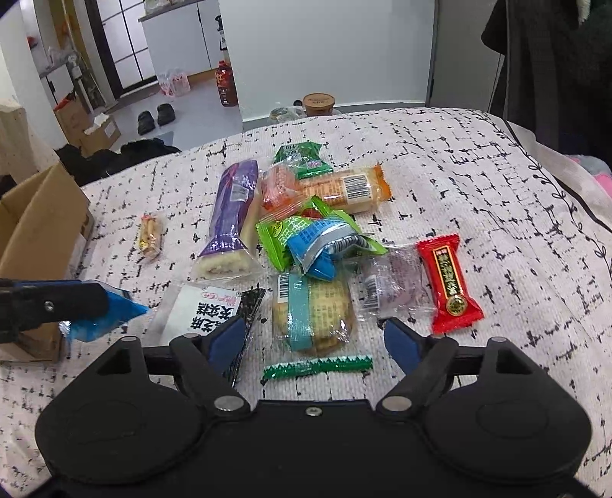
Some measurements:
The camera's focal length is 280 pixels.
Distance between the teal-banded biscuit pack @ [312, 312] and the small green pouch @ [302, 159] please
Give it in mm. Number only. 142
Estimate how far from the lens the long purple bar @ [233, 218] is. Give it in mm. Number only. 216
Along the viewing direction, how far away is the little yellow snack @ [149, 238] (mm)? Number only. 240
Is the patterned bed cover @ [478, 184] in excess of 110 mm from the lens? yes
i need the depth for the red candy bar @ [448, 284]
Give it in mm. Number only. 173
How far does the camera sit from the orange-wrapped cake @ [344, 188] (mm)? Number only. 223
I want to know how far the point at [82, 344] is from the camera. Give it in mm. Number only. 188
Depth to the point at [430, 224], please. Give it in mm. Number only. 221
